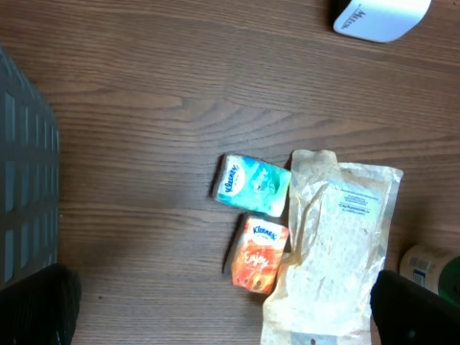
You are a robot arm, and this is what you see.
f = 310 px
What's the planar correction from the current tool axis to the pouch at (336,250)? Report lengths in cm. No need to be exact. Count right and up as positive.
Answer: (12, -15)
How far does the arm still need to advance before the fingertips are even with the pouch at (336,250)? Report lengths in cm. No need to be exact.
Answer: 20
